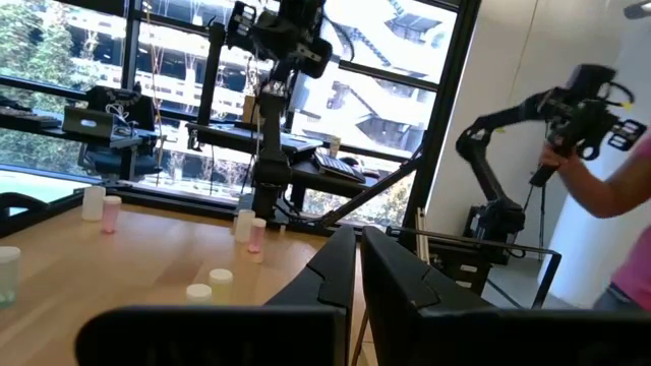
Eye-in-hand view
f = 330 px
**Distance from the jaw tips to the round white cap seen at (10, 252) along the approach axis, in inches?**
To be level with the round white cap seen at (10, 252), the gripper must still advance 8.4 inches.

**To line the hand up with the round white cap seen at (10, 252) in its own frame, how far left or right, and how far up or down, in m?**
The alignment correction needed for the round white cap seen at (10, 252) in the end effector's frame is 0.359 metres to the left and 0.135 metres down.

